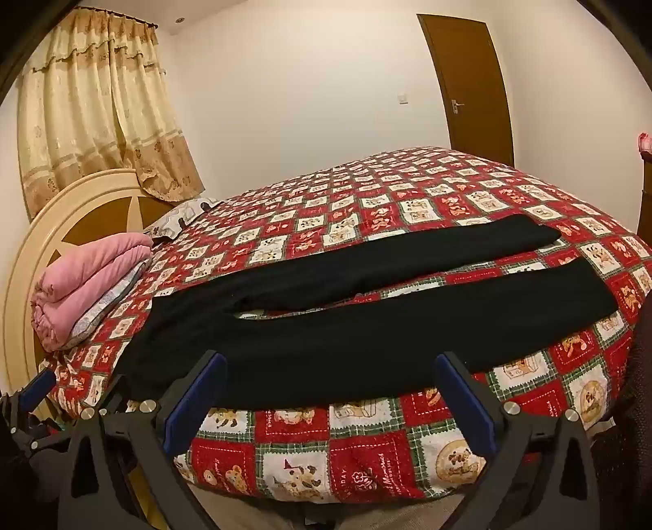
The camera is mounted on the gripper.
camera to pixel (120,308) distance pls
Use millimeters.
Pixel (120,308) sits about 559 mm away.
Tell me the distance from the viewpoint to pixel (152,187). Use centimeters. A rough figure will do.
Maybe 124 cm.
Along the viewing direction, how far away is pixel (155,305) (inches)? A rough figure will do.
Around 18 in.
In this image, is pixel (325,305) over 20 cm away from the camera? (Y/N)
Y
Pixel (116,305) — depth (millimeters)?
Around 592 mm.
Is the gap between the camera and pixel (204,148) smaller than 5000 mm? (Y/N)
Y
